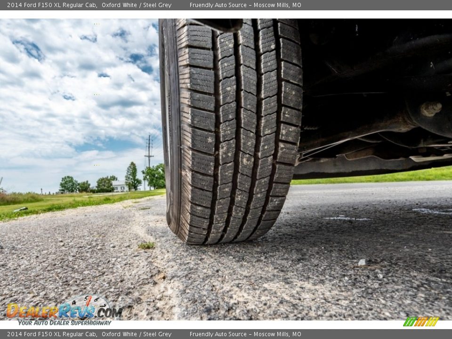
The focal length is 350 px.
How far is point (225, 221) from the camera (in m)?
0.893
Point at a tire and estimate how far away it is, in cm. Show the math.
Pixel: (229, 126)
Endpoints: (219, 241), (244, 20)
Apparent size = √((244 - 219)² + (241 - 20)²) = 222 px
Real size ≈ 50.0 cm
Depth = focal length · real size / apparent size = 350 · 50.0 / 222 = 78.8 cm
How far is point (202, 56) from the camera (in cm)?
75.2
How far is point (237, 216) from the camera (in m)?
0.885
